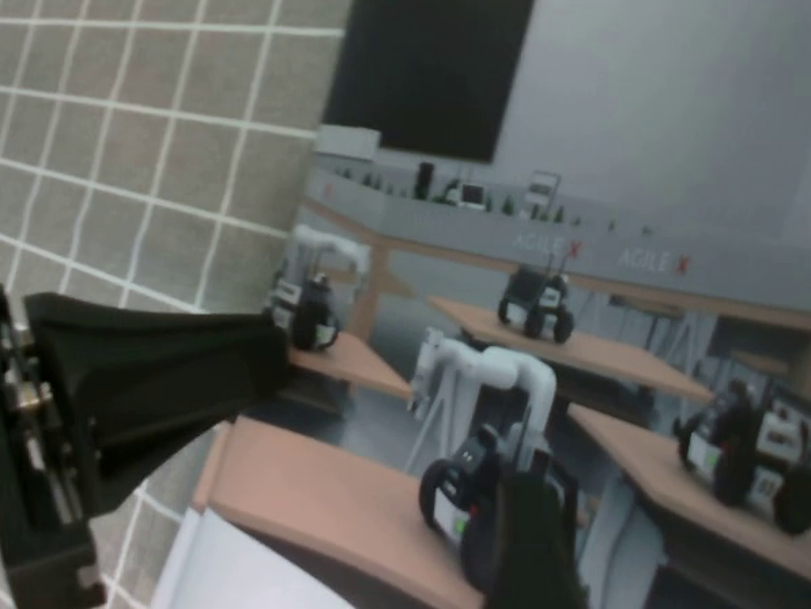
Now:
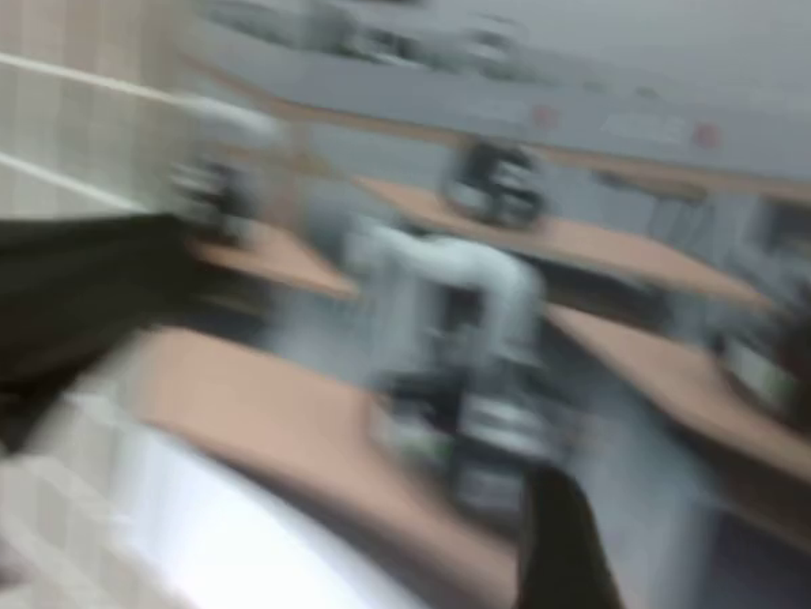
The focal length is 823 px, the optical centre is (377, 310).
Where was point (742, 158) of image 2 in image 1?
[724, 282]
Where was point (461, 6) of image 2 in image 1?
[520, 167]
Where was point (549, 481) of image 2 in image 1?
on the gripper
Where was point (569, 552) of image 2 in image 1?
on the gripper
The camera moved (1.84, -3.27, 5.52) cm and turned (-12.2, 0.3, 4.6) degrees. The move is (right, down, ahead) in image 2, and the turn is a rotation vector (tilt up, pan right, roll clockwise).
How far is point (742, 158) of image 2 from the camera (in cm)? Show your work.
Same point in image 1: (724, 282)
Lens distortion: small
Without the rotation = (724, 282) rotated by (12.2, -0.3, -4.6) degrees = (720, 74)
Shift in y = 74 - 158 = -84 px
Pixels from centre = 74 - 310 = -236 px
Depth = (focal length · move down - pixels from centre · move ahead) / shift = (823 · (-3.27) - (-236) · 5.52) / (-84) = (-2691.21 - (-1302.72)) / (-84) = -1388.49 / (-84) = 16.5 cm
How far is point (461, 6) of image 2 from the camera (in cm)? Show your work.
Same point in image 1: (520, 167)
Lens distortion: small
Without the rotation = (520, 167) rotated by (12.2, -0.3, -4.6) degrees = (505, -35)
Shift in x = 505 - 461 = 44 px
Pixels from centre = 505 - 377 = 128 px
Depth = (focal length · move right - pixels from centre · move ahead) / shift = (823 · 1.84 - 128 · 5.52) / 44 = (1514.32 - 706.56) / 44 = 807.76 / 44 = 18.4 cm
